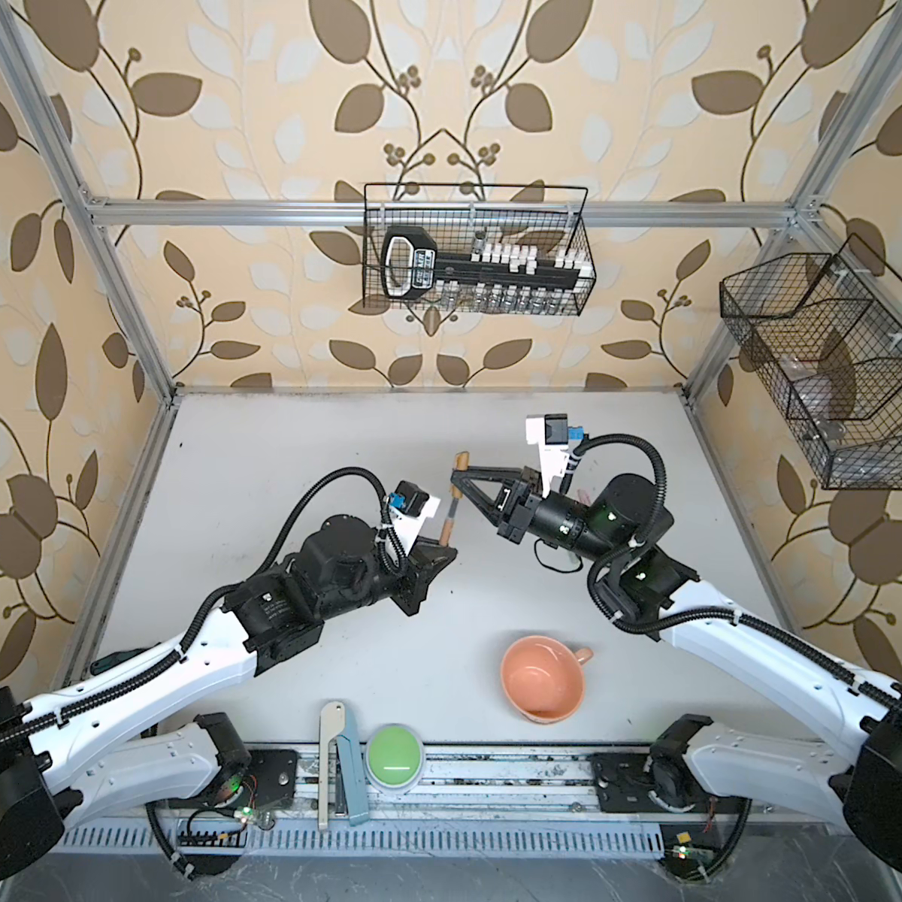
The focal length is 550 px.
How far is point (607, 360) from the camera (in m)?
1.188
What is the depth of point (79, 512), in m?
0.958
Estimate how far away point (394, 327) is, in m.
1.139
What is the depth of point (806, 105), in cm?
81.9
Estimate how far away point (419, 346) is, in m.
1.169
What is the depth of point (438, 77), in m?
0.793
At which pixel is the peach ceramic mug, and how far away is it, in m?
(543, 678), 0.833 m
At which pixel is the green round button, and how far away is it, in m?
(396, 757), 0.750 m
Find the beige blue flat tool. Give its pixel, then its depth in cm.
(338, 727), 76.5 cm
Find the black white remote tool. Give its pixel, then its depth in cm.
(412, 267), 85.3 cm
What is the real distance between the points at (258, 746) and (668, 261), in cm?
106.2
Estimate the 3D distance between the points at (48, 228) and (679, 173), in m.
1.012
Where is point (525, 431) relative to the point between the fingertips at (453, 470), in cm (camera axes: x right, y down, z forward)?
7.5, -4.6, -4.8
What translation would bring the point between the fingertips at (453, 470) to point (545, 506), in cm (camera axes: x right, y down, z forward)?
9.8, 3.9, -4.6
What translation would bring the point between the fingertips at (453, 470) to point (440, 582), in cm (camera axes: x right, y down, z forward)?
-1.4, 14.2, 2.6
